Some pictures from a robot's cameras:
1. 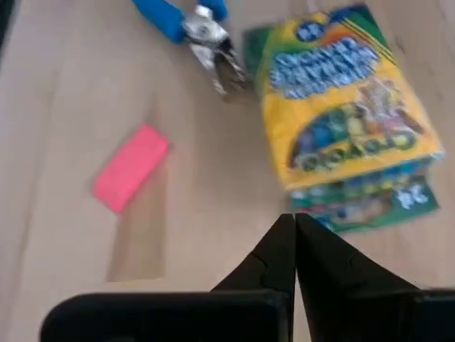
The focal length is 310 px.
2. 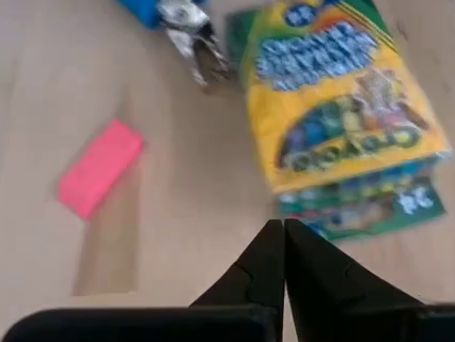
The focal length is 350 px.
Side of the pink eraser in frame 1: left.
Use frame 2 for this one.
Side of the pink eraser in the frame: left.
